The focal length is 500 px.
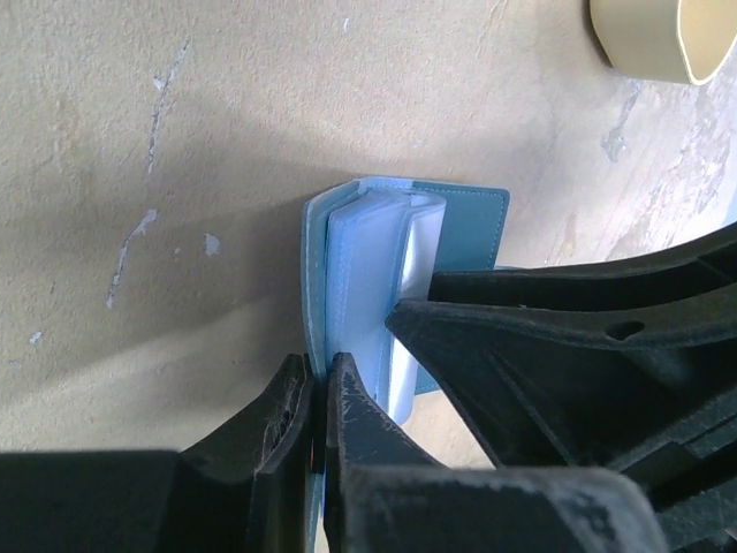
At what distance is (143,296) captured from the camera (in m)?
0.142

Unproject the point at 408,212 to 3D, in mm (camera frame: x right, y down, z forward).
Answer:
(13, -21, 164)

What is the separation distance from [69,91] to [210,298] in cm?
7.0

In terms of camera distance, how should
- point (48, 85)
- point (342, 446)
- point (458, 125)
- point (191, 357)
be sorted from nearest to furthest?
point (342, 446) → point (48, 85) → point (191, 357) → point (458, 125)

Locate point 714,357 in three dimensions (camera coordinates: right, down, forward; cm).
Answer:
(8.1, 1.9, 11.7)

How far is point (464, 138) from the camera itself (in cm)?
21.5

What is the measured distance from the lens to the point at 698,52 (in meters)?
0.272

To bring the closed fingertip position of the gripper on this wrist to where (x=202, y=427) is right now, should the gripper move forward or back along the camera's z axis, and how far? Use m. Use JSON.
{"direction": "forward", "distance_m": 0.026}

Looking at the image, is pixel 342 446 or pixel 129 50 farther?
pixel 129 50

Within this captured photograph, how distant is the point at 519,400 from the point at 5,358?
0.475ft

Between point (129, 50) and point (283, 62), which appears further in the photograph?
point (283, 62)

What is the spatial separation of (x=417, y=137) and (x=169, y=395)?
0.131 m

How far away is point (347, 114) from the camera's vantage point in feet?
0.553

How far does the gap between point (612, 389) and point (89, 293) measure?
146 mm

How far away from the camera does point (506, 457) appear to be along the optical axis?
16.1 cm

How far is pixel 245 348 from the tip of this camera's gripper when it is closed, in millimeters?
40

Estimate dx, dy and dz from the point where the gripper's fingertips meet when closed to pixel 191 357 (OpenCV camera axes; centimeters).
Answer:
(-4.5, 0.0, 1.3)

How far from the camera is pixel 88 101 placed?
0.379ft

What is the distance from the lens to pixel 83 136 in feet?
0.384

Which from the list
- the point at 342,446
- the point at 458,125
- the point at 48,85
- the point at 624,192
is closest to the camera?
the point at 342,446

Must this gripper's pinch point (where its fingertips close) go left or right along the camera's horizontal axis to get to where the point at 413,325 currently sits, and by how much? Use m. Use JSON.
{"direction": "right", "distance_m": 0.029}

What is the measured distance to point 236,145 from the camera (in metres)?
0.145

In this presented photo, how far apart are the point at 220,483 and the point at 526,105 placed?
9.33 inches

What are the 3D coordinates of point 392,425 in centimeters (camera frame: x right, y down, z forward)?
(0.4, 2.7, 8.9)

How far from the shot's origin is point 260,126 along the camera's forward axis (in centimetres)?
14.8

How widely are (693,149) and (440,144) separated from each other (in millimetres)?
327
